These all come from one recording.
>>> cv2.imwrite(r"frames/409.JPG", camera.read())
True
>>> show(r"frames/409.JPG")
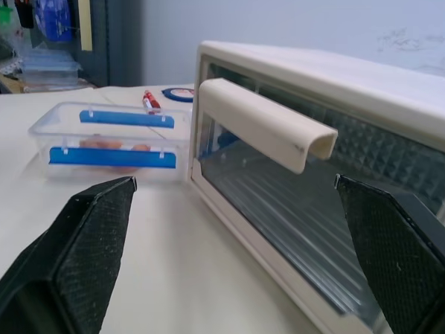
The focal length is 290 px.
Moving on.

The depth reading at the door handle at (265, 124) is 7 inches.
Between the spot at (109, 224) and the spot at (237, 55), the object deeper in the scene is the spot at (237, 55).
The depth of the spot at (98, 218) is 3 inches.
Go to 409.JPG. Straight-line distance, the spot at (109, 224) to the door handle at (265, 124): 5 inches.
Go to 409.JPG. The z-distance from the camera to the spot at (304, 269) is 9 inches.
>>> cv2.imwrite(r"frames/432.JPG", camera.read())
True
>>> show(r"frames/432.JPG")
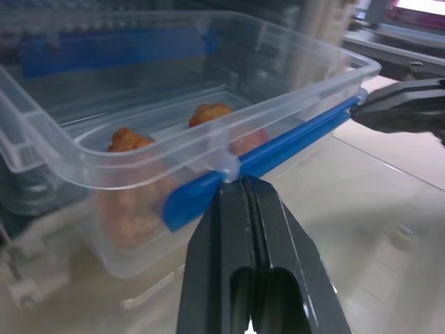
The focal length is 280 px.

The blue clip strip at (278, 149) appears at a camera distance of 5 inches.
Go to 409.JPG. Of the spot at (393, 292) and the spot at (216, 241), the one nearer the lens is the spot at (393, 292).
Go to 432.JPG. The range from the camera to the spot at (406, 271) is 7 inches.
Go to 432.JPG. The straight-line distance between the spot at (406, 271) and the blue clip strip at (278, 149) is 5 inches.
